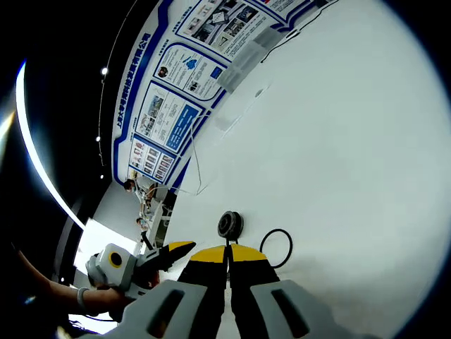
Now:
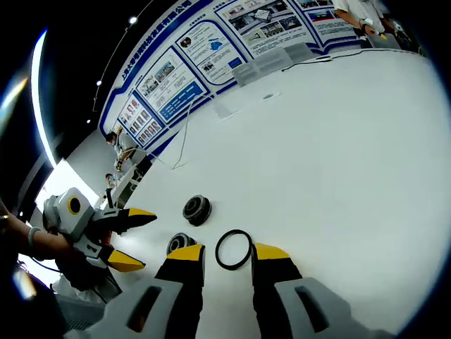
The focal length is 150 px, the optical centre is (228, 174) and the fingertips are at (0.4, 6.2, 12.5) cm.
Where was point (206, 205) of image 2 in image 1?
[237, 218]
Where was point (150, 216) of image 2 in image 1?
[189, 244]
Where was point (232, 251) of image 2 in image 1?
[273, 253]
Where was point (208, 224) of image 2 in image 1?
[246, 235]
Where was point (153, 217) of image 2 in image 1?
[192, 244]
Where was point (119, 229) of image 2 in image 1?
[164, 266]
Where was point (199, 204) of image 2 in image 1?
[230, 219]
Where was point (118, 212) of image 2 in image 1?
[159, 251]
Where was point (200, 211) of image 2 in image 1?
[233, 225]
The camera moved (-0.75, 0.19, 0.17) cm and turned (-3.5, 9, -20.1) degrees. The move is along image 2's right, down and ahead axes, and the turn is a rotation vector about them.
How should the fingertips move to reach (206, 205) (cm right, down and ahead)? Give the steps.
Match in image 1: (237, 218)
Lens distortion: small
Corrected for the turn = (237, 218) rotated by (3.5, -9, 20.1) degrees = (200, 205)
Parallax in x = 200 - 206 = -6 px, too small to triangulate
Depth ≈ 20.1 cm
Right of the camera = (x - centre x) · depth / focal length = (206 - 228) · 20.1 / 150 = -2.9 cm
Down from the camera = (y - centre y) · depth / focal length = (205 - 174) · 20.1 / 150 = 4.2 cm
From the fingertips = (right, down, depth) - fingertips = (-2.9, 4.2, 20.1) - (0.4, 6.2, 12.5) = (-3.3, -2.0, 7.6) cm
Between the fingers? no
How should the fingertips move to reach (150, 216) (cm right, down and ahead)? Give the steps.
Match in image 1: (189, 244)
Lens distortion: too large to triangulate
Depth ≈ 20.3 cm
Right of the camera ≈ -12.1 cm
Down from the camera ≈ 6.4 cm
From the fingertips = (right, down, depth) - fingertips = (-12.1, 6.4, 20.3) - (0.4, 6.2, 12.5) = (-12.5, 0.2, 7.8) cm
Between the fingers? no
